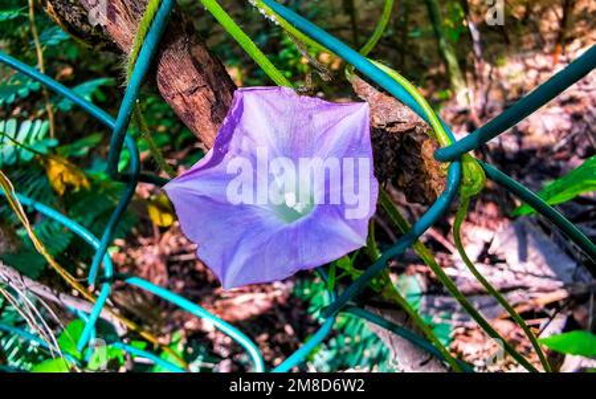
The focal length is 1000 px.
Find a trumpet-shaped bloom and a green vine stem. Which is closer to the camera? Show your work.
Trumpet-shaped bloom: at (278, 186), depth ~ 31.1 cm
Green vine stem: at (449, 281), depth ~ 35.1 cm
Compare the depths: 31.1 < 35.1
Closer: trumpet-shaped bloom
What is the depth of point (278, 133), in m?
0.30
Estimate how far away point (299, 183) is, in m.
0.31
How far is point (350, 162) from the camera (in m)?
0.29
